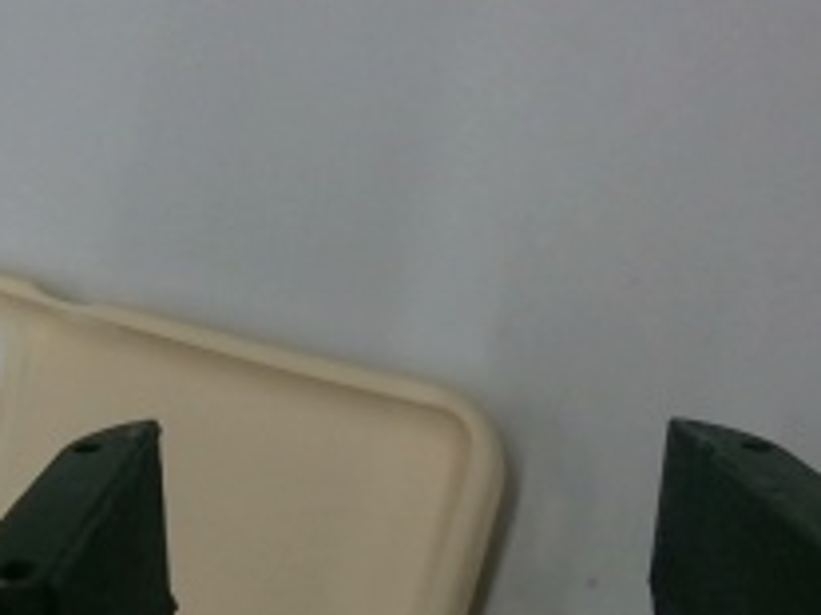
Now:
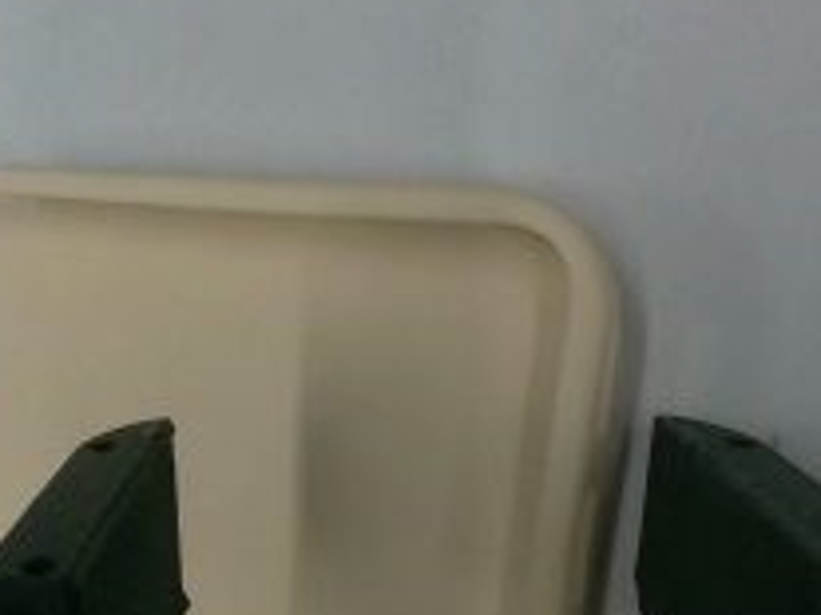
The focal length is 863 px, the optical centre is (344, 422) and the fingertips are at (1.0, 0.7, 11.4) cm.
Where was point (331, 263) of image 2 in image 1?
[320, 413]
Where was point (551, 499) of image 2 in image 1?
[436, 600]
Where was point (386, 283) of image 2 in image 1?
[353, 433]
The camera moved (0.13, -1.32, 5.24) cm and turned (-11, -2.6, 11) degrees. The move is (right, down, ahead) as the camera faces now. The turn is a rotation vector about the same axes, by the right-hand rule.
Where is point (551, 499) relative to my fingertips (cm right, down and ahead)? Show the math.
In image 1: (436, 600)
Lens distortion: small
Without the rotation = (436, 600) rotated by (11, 2.6, -11) degrees = (490, 409)
Disparity in y = 409 - 499 = -90 px
Pixels from centre = 409 - 422 = -13 px
Depth = (focal length * move down - pixels from centre * move ahead) / disparity = (863 * (-1.32) - (-13) * 5.24) / (-90) = (-1139.16 - (-68.12)) / (-90) = -1071.04 / (-90) = 11.9 cm
Right of the camera = (x - centre x) * depth / focal length = (551 - 344) * 11.9 / 863 = 2.9 cm
Down from the camera = (y - centre y) * depth / focal length = (499 - 422) * 11.9 / 863 = 1.1 cm
Offset = (right, down, depth) - fingertips = (2.9, 1.1, 11.9) - (1.0, 0.7, 11.4) = (1.9, 0.4, 0.5) cm
Between the fingers? yes
